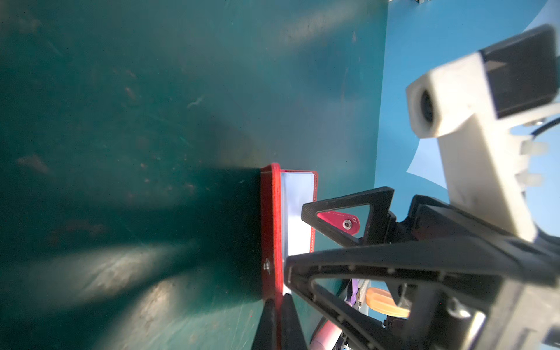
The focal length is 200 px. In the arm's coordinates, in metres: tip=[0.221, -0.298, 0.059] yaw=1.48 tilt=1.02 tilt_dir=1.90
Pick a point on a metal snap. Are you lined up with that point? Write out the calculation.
Metal snap: at (348, 225)
Where the gripper would land, going straight down: (216, 267)
Offset right in the image: about 0.109 m
Offset up in the image: about 0.005 m
Image right, in the arm's axes = (cos(yaw), sin(yaw)) = (cos(1.48), sin(1.48)) = (0.091, 0.996)
Image up, in the arm's axes = (-sin(yaw), cos(yaw)) = (-0.996, 0.091)
Move = offset right * image right + offset up * image up = 0.109 * (0.091, 0.996) + 0.005 * (-0.996, 0.091) = (0.005, 0.109) m
New position = tip + move = (0.221, -0.298) + (0.005, 0.109) = (0.226, -0.189) m
Distance to move = sqrt(0.005^2 + 0.109^2) = 0.109 m
Lined up (within 0.02 m)? 0.109 >= 0.02, so no
